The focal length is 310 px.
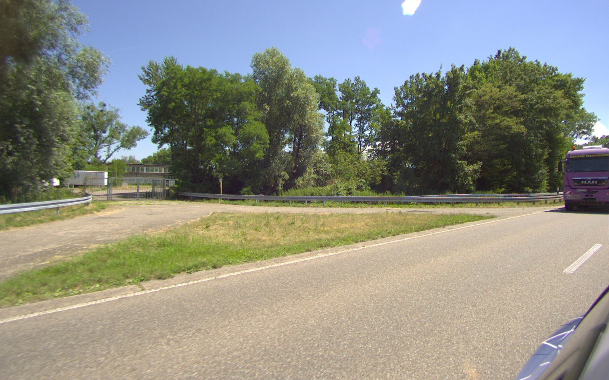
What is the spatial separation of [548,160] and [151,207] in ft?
128

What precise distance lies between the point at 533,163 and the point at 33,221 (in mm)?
35313

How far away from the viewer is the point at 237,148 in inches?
1260

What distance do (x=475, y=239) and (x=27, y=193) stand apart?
76.9ft

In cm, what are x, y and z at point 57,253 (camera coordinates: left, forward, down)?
(532, 688, 142)

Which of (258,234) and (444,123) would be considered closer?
(258,234)

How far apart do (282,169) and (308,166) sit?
3.06 meters

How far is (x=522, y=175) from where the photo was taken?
28238mm

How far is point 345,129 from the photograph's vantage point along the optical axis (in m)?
61.3

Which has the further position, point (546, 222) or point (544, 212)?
point (544, 212)

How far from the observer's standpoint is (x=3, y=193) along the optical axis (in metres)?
17.8

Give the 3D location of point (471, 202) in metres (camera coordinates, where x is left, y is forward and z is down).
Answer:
(-12.93, 23.75, 1.14)

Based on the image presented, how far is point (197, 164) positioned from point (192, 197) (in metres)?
5.15

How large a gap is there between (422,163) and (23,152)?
2798 centimetres

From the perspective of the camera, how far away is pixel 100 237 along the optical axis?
356 inches

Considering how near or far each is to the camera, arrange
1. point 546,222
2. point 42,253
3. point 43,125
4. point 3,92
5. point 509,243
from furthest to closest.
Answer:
point 43,125 → point 3,92 → point 546,222 → point 509,243 → point 42,253

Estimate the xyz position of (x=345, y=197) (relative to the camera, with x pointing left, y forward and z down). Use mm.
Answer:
(-3187, 22297, 744)

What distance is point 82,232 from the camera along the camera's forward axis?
9.86 metres

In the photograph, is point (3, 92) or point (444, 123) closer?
point (3, 92)

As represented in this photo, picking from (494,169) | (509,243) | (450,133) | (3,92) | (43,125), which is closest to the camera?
(509,243)

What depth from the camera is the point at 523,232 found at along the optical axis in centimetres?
962

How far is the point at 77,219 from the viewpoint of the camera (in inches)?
527

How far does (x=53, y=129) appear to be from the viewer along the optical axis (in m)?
19.7
